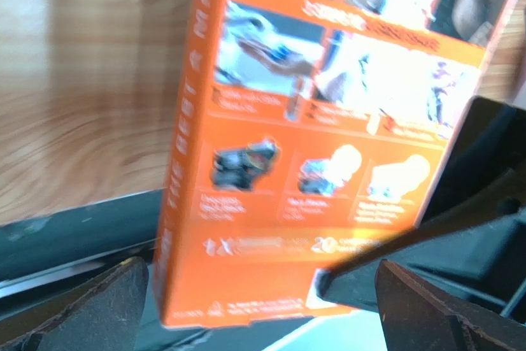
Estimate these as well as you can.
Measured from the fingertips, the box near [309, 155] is 4.4 cm away.
